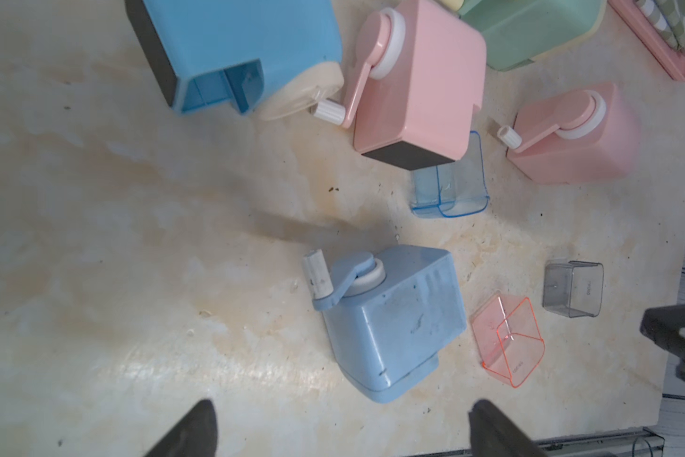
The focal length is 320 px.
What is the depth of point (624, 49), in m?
0.399
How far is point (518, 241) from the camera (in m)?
0.309
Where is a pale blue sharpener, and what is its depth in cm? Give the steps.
Pixel: (395, 322)
Endpoints: (371, 253), (422, 379)
Span in the image = √((422 - 371)² + (379 - 253)²) = 136 px
True span ≈ 7.2 cm
Distance from the camera = focal length · true span / span in the image = 320 · 7.2 / 136 = 16.9 cm
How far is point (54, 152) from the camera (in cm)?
13.5
